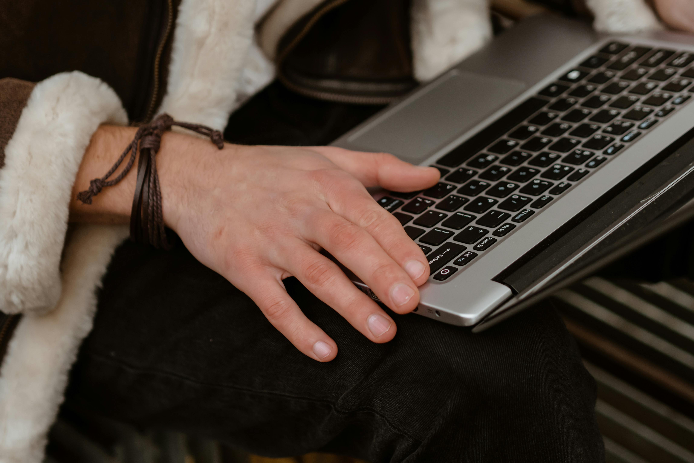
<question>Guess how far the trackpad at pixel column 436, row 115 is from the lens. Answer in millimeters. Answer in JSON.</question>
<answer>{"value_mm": 497}</answer>
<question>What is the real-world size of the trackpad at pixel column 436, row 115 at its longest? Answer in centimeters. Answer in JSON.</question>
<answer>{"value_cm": 11.7}</answer>
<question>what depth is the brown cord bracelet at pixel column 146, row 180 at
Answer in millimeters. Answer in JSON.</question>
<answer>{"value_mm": 442}</answer>
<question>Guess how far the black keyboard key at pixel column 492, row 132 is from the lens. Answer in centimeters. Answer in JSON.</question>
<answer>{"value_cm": 46.1}</answer>
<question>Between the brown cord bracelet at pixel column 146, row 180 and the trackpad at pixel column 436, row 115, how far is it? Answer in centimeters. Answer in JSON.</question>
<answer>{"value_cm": 18.9}</answer>
